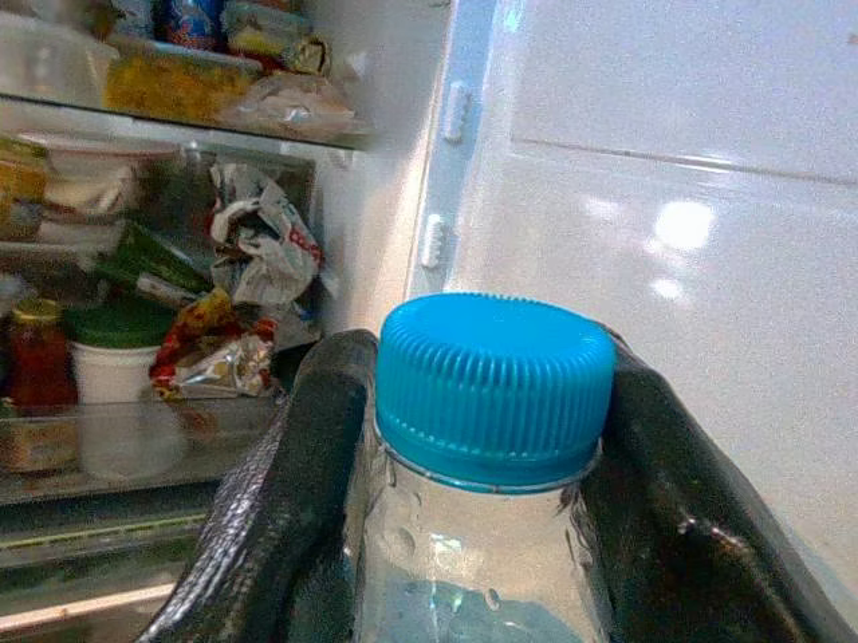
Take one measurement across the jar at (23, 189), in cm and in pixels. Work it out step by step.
True size ≈ 8.9 cm
Endpoints: (23, 142), (23, 239)
Apparent size = 239 − 142 = 97 px
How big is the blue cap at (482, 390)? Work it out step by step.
True size ≈ 2.9 cm
Endpoints: (377, 377), (607, 407)
Apparent size = √((607 − 377)² + (407 − 377)²) = 232 px
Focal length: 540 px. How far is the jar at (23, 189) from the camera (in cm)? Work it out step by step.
Depth = focal length × true size ÷ apparent size = 540 × 8.9 ÷ 97 = 49.5 cm
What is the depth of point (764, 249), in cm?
16.4
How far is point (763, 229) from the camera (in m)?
0.165
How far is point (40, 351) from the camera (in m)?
0.476
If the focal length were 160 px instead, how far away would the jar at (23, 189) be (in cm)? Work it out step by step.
Depth = focal length × true size ÷ apparent size = 160 × 8.9 ÷ 97 = 14.7 cm
